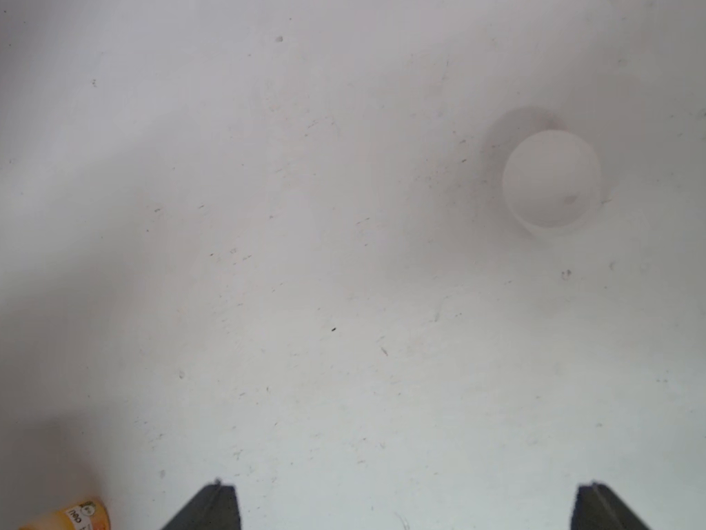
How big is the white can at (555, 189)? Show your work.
Actual size ≈ 3.3 cm
Edge pixels: (529, 136), (574, 226)
Apparent size = √((574 − 529)² + (226 − 136)²) = 101 px
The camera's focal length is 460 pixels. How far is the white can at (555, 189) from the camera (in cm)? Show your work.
Depth = focal length × actual size ÷ apparent size = 460 × 3.3 ÷ 101 = 15.0 cm
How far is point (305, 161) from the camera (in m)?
0.24
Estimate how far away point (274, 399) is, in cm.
23.2
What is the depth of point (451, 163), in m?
0.21
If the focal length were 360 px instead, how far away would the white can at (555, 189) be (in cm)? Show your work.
Depth = focal length × actual size ÷ apparent size = 360 × 3.3 ÷ 101 = 11.8 cm
